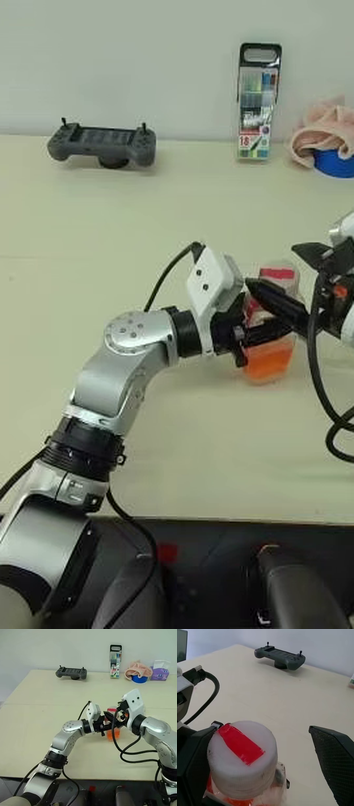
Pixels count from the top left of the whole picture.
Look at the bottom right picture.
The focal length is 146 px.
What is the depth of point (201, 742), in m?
0.073
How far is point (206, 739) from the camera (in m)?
0.079
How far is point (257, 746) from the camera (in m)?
0.084
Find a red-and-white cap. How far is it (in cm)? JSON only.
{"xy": [241, 758], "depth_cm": 7.9}
